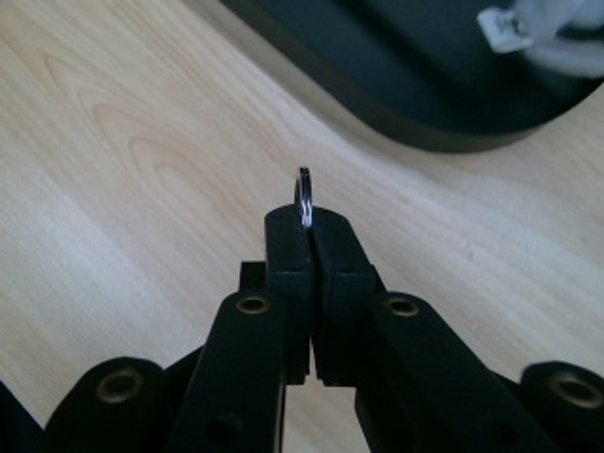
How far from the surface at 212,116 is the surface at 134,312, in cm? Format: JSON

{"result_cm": 11.3}

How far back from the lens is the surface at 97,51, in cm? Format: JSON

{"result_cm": 22.7}

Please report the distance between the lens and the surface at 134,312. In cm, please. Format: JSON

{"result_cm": 20.7}

